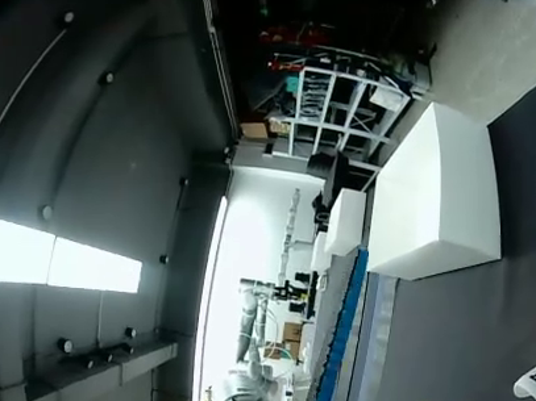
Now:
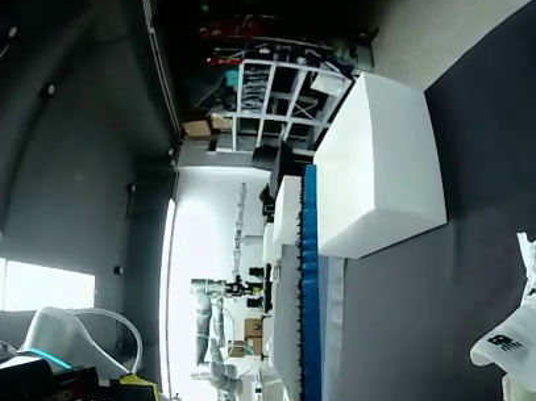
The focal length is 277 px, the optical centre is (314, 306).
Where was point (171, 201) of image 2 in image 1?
[224, 199]
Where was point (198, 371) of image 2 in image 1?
[236, 368]
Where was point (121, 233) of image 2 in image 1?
[171, 224]
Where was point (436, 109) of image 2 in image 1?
[498, 146]
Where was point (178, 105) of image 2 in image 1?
[236, 106]
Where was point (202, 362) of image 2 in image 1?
[241, 360]
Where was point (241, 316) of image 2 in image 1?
[282, 319]
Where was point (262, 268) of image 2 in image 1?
[308, 275]
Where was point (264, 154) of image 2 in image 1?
[319, 162]
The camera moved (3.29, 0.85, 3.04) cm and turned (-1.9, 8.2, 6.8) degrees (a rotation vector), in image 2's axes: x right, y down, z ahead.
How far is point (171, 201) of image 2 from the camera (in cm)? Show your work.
Match in image 1: (224, 199)
Lens distortion: too large to triangulate
Depth by eye ≈ 412.9 cm
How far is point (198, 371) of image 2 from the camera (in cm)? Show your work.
Match in image 1: (236, 368)
Lens distortion: too large to triangulate
Depth by eye ≈ 139.7 cm
